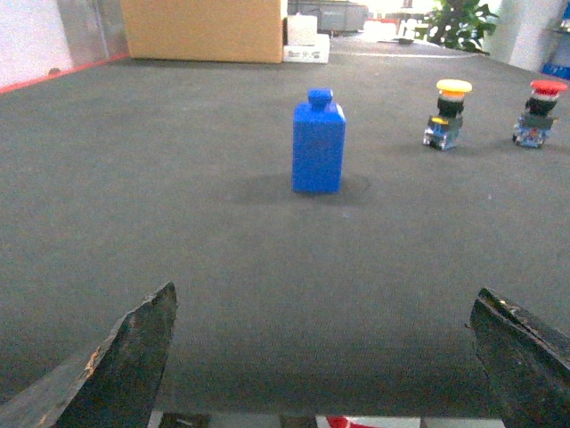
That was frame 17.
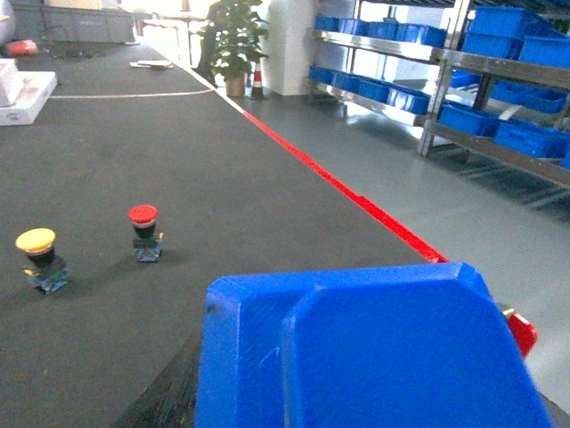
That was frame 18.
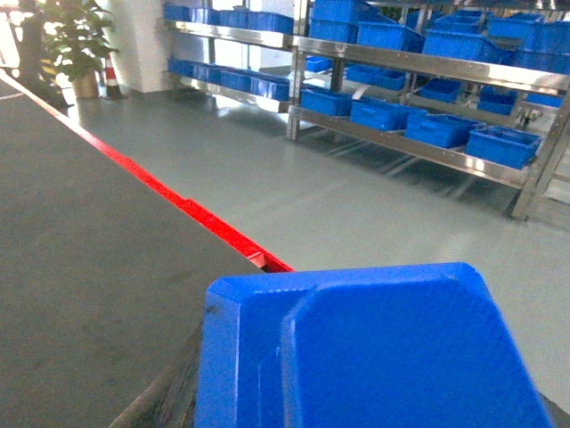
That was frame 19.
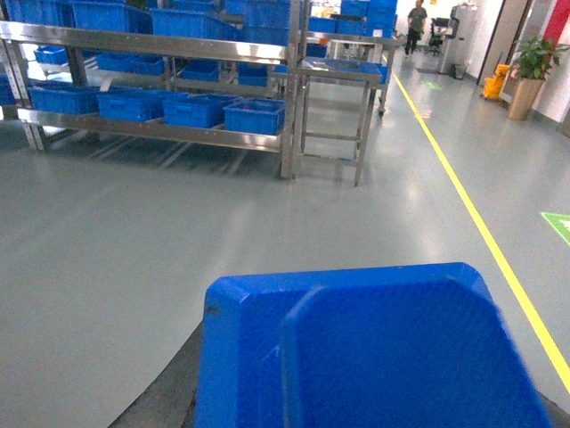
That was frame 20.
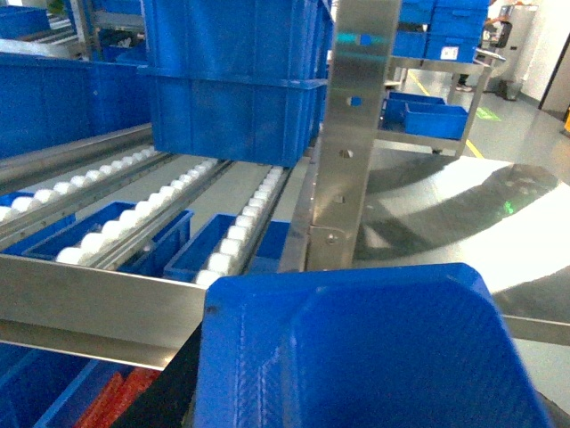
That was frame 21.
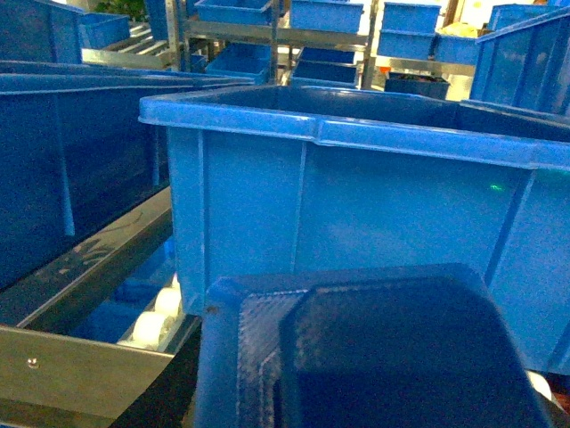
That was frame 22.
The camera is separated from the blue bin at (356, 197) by 8.9 inches.
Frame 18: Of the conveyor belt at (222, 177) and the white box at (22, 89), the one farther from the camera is the white box.
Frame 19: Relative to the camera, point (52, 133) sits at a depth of 38.3 inches.
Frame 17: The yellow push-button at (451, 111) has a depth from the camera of 17.2 inches.
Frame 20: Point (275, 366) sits 2.5 inches from the camera.
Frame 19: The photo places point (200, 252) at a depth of 22.1 inches.
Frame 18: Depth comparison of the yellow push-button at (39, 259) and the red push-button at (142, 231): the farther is the red push-button.
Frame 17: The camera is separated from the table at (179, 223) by 11.9 inches.
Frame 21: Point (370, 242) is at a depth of 23.5 inches.
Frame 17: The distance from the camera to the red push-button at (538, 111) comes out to 18.0 inches.
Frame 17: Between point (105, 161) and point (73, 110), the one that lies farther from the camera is point (73, 110).
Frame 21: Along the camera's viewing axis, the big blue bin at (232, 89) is 27.2 inches out.
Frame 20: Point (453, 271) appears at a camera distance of 2.4 inches.
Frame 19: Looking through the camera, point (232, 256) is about 22.0 inches away.
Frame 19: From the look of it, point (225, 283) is 3.1 inches from the camera.
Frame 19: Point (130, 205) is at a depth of 26.8 inches.
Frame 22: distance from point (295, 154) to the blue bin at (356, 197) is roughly 1.8 inches
